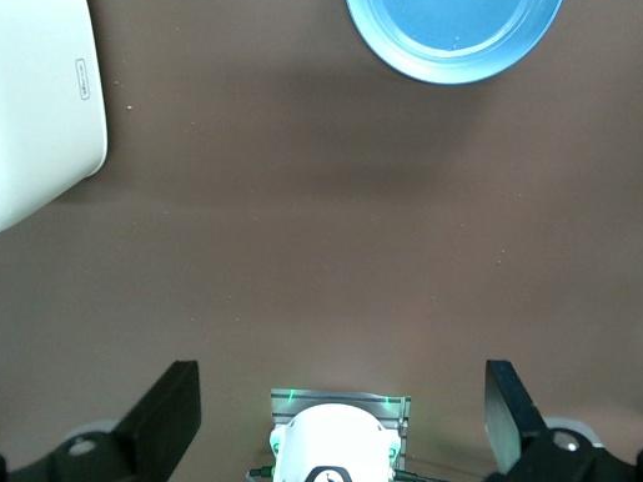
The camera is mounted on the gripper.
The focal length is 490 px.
<question>Which way, right or left, should a helper shove the white toaster, as seen by the camera, so the gap between it and the gripper grows?</question>
<answer>Left.</answer>
<question>Suppose the white toaster moved straight down the image without any sideways drift. Would it end up in the right half of the frame?</question>
<answer>No.</answer>
